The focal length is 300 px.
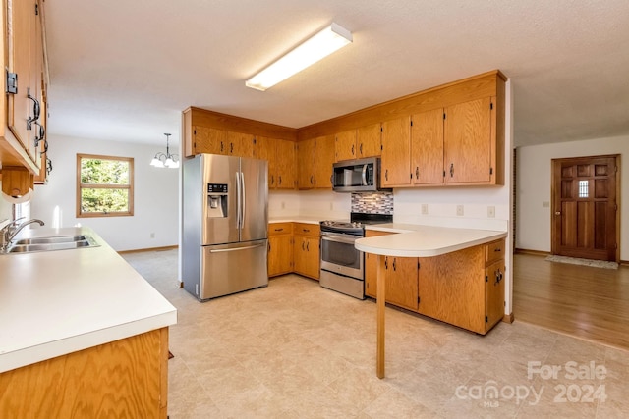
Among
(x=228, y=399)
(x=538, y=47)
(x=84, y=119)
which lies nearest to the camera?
(x=228, y=399)

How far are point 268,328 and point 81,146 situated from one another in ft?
17.8

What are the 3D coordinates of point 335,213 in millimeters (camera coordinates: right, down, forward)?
(329, 61, 4652)

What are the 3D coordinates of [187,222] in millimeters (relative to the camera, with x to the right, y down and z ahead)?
(-1576, 158, 3699)

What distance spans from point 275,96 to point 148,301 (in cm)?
280

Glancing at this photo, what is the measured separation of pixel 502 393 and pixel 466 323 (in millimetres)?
812

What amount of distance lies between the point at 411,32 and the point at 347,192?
99.1 inches

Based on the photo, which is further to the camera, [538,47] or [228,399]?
[538,47]

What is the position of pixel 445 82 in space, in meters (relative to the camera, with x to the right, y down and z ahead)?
(1.26, -1.22, 2.88)

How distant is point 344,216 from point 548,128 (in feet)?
11.4

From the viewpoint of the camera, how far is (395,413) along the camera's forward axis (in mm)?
1666

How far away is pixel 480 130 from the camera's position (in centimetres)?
273

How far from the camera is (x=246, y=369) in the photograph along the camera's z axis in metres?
2.10

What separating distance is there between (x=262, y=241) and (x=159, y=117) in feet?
7.46

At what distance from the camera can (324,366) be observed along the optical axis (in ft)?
6.98

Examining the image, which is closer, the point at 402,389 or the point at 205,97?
the point at 402,389

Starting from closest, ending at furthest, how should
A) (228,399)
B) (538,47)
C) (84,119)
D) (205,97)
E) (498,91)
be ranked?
(228,399)
(538,47)
(498,91)
(205,97)
(84,119)

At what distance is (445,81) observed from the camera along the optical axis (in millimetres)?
2855

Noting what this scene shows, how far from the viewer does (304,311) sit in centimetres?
314

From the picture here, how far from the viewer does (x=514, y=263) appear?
17.7ft

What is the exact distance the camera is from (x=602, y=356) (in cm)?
225

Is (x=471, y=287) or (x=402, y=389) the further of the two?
(x=471, y=287)

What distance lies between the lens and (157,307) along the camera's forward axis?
0.91m
